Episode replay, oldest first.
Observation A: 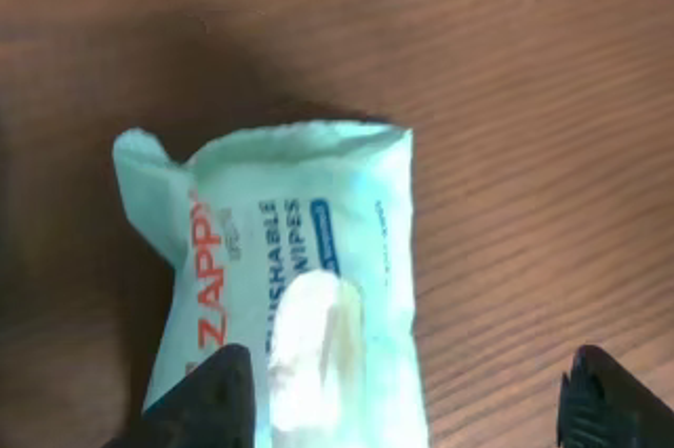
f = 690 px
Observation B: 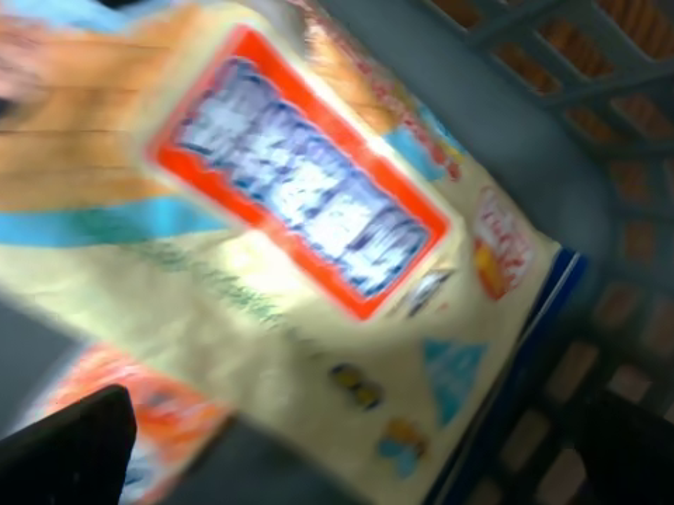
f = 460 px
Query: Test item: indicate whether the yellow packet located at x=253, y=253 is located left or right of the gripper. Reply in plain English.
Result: Left, that's it.
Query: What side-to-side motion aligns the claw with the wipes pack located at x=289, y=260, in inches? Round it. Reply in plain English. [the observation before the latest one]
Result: About 1 inch to the left.
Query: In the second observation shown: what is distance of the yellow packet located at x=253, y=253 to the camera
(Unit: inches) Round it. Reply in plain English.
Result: The camera is 6 inches from the yellow packet located at x=253, y=253.
